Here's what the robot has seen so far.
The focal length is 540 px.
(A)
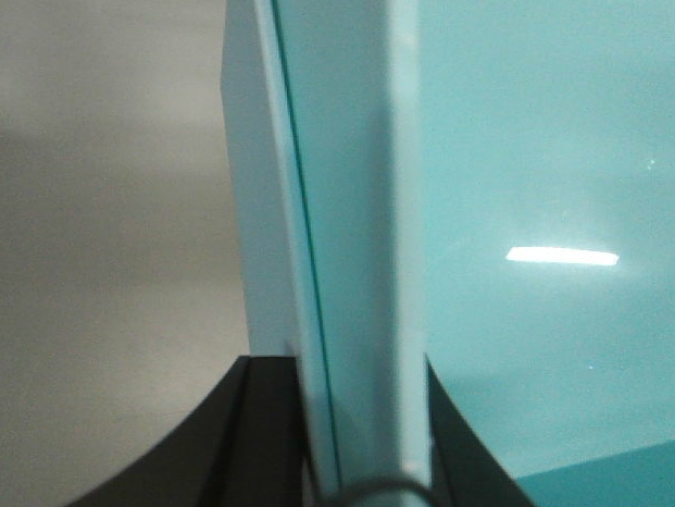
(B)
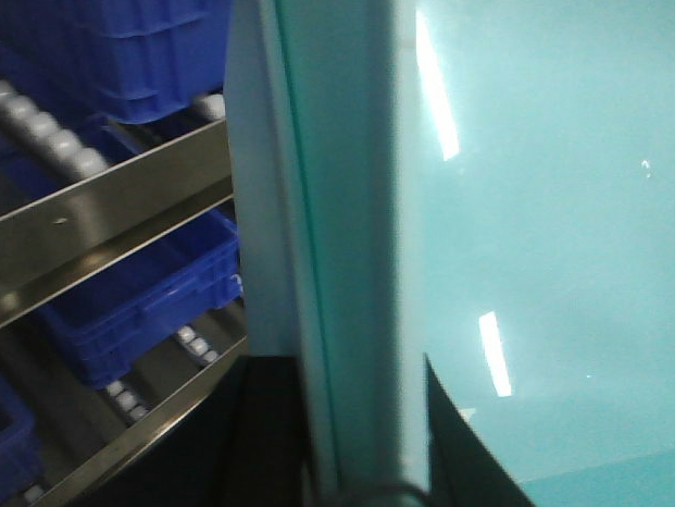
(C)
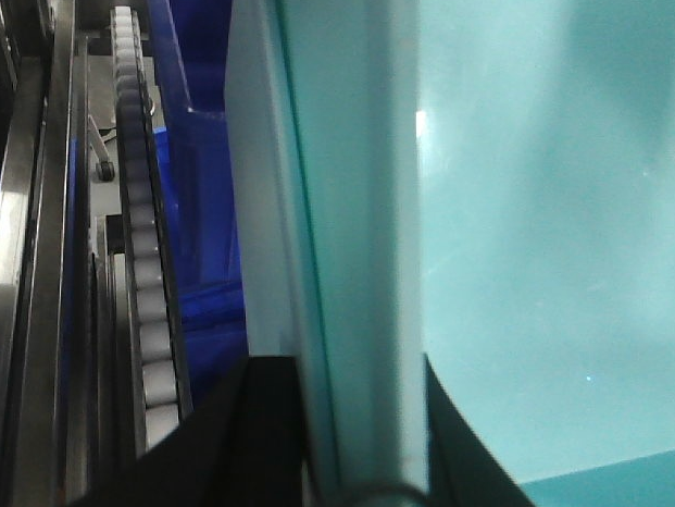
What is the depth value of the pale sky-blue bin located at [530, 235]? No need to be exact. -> around 19 centimetres
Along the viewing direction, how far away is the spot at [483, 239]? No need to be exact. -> around 19 centimetres
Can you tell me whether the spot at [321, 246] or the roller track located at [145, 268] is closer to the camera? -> the spot at [321, 246]
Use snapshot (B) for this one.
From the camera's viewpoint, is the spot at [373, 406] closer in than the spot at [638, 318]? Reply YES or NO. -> YES
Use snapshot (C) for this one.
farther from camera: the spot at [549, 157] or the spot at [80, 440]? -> the spot at [80, 440]
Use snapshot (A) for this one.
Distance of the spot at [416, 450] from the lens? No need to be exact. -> around 7 centimetres
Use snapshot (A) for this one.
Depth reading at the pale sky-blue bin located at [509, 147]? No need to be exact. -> around 18 centimetres
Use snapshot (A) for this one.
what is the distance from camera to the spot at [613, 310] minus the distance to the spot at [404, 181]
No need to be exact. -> around 15 centimetres
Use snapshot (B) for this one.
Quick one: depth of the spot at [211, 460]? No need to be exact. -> around 7 centimetres
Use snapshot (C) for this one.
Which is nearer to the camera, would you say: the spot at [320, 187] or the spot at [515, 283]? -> the spot at [320, 187]
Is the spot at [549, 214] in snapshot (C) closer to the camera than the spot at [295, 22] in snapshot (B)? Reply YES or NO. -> NO
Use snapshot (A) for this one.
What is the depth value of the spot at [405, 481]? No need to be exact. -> around 7 centimetres
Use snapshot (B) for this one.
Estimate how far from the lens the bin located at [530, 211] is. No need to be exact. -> around 18 centimetres
